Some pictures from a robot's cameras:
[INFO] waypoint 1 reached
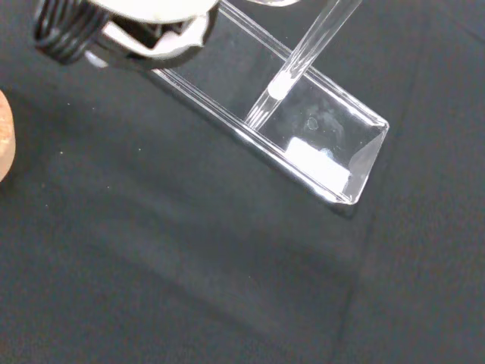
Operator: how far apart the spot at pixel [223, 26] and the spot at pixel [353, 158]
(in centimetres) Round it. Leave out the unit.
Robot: 15
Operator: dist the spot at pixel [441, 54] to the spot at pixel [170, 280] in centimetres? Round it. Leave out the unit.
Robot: 36
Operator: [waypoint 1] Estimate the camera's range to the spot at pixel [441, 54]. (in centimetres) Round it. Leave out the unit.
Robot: 47
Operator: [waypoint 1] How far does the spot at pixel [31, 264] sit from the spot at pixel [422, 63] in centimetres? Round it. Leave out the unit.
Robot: 39
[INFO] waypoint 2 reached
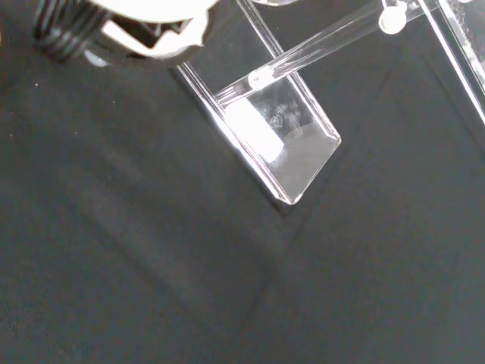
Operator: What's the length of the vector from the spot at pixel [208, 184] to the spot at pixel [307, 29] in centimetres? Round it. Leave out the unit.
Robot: 19
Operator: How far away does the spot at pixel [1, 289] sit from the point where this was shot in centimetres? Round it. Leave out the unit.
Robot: 25
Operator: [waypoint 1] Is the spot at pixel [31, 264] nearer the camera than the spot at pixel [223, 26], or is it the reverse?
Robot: spot at pixel [31, 264]
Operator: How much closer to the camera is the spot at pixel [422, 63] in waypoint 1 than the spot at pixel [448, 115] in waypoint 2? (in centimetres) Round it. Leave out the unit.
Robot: 11
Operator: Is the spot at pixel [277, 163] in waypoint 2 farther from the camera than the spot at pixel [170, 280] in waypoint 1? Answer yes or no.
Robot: Yes
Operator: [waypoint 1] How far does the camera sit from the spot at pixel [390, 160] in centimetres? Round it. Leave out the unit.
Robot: 39
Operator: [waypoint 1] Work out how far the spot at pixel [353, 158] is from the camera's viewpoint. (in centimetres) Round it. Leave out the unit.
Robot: 37
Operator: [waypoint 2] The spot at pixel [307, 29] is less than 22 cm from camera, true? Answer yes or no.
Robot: No
